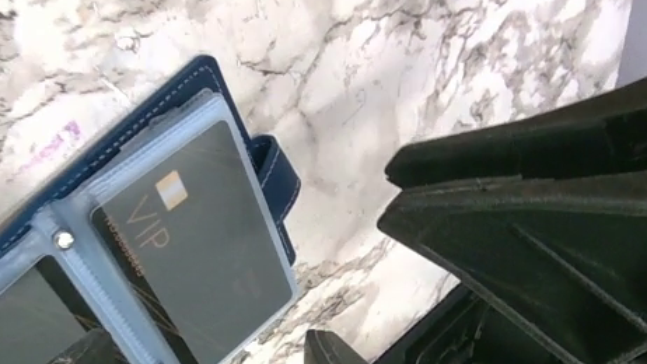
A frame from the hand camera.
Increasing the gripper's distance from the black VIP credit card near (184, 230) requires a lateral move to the right.
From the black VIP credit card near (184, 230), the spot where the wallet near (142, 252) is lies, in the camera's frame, 1.3 cm to the left, 0.7 cm down and 0.7 cm back.
